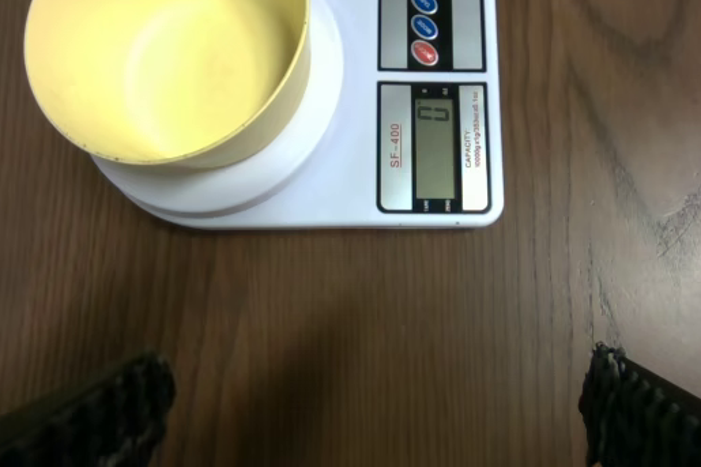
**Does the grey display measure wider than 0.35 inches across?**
Yes

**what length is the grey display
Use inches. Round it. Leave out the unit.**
2

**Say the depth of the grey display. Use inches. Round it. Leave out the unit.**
9

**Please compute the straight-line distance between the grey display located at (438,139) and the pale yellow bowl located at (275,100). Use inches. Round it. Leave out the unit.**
3

